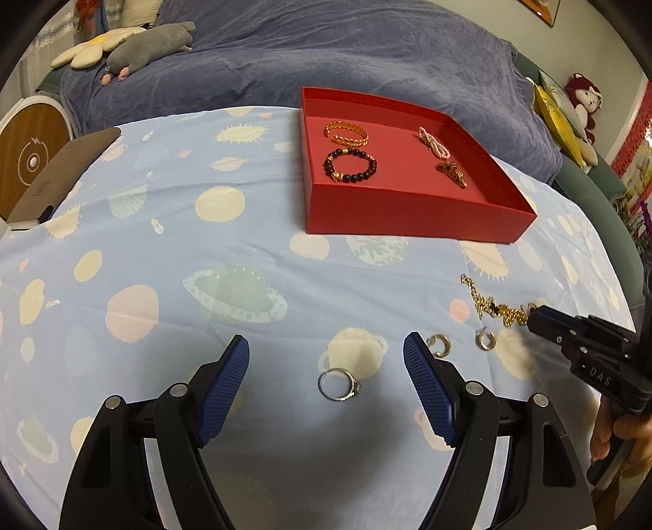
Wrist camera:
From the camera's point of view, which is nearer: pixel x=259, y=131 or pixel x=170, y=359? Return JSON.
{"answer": "pixel x=170, y=359"}
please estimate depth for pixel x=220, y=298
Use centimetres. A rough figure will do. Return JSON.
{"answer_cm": 15}
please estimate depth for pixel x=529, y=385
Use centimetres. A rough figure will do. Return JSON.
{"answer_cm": 15}
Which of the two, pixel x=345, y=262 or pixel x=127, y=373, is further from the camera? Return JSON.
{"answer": "pixel x=345, y=262"}
